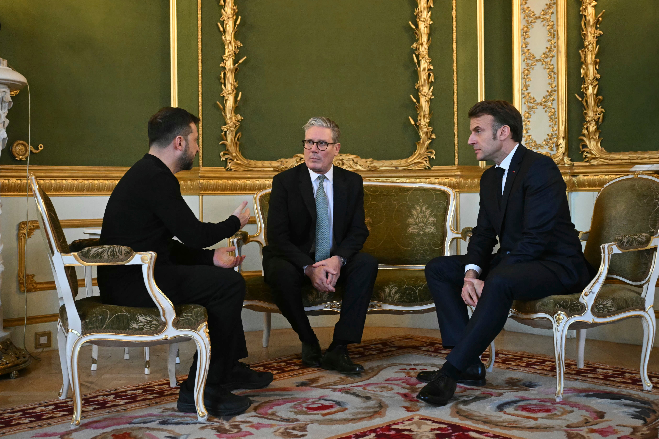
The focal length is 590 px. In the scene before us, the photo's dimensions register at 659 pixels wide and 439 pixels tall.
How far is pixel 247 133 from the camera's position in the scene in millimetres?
4324

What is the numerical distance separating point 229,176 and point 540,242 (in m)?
2.34

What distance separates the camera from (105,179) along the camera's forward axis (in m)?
3.92

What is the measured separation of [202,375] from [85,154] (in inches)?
87.3

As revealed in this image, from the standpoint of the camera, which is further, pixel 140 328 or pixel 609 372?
pixel 609 372

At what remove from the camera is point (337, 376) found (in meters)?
2.95

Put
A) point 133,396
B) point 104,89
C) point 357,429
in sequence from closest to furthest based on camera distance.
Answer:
point 357,429 < point 133,396 < point 104,89

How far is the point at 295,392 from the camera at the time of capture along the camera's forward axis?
2674 mm

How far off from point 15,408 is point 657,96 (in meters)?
4.03

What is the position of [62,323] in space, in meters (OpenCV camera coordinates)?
(-1.08, 0.42, 2.40)

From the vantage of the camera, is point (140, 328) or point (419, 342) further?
point (419, 342)

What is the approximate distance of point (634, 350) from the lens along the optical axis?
359 cm

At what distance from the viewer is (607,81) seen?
402 cm

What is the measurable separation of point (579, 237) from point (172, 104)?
2.77 meters

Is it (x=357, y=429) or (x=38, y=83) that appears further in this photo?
(x=38, y=83)

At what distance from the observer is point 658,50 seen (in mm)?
3818

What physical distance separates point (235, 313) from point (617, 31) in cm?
323

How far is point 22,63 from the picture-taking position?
363cm

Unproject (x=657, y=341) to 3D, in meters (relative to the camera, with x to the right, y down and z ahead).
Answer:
(2.06, 0.77, 3.74)

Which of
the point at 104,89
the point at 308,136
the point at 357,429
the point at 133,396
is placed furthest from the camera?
the point at 104,89

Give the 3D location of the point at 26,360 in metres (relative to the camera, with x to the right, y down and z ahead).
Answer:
(-1.62, 0.76, 3.18)

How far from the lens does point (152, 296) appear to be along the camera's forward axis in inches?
88.2

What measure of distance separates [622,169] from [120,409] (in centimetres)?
337
